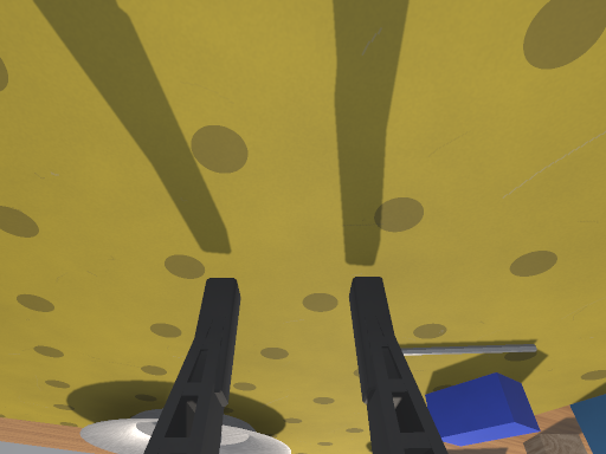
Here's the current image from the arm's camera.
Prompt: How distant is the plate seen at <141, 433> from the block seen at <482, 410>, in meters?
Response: 0.247 m

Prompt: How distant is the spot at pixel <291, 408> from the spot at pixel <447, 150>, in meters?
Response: 0.203 m

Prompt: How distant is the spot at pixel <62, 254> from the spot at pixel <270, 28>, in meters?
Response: 0.100 m

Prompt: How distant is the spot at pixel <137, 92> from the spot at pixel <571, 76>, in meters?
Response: 0.087 m

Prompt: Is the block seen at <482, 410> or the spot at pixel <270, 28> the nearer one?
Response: Looks like the spot at pixel <270, 28>.

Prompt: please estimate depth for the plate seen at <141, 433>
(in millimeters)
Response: About 266 mm from the camera.

